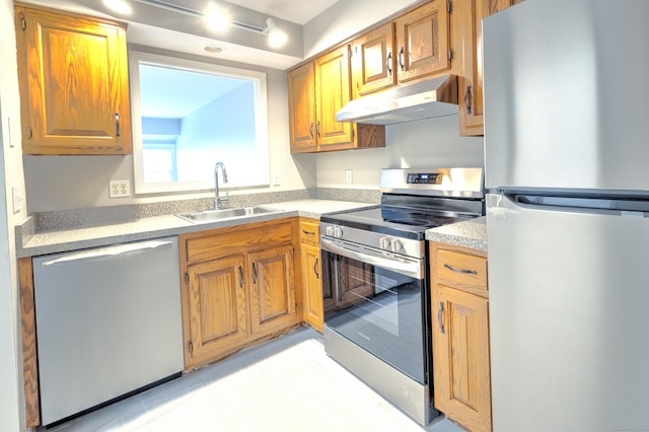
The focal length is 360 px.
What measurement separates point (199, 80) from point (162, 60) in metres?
2.25

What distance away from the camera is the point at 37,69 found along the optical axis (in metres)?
1.82

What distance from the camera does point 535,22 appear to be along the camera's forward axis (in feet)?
3.47

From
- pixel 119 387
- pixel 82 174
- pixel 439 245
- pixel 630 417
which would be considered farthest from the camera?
pixel 82 174

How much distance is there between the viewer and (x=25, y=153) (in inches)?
72.1

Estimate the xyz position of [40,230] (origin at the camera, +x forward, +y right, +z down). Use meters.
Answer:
(2.05, -1.62, 0.08)

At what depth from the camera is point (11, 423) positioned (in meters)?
1.42

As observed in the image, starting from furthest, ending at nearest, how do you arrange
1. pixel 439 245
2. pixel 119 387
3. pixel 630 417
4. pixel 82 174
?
pixel 82 174, pixel 119 387, pixel 439 245, pixel 630 417

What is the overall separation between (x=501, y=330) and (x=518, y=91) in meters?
0.79

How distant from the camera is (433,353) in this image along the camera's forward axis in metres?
1.61

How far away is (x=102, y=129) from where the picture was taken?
2.01 m

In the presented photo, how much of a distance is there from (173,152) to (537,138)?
775 cm

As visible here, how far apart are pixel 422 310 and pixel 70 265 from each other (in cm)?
164

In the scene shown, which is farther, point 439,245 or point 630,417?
point 439,245

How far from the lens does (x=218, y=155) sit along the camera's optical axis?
222 inches

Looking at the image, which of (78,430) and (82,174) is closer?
(78,430)

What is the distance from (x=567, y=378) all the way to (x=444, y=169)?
4.21 ft

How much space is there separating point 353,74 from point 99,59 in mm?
1495

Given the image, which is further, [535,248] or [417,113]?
[417,113]

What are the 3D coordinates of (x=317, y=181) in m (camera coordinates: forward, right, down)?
(3.35, -0.06, -0.33)

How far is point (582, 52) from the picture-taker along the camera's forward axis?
965mm

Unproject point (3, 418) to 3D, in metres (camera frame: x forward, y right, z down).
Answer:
(1.40, -1.25, 0.79)

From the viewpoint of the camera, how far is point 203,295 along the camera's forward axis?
214cm
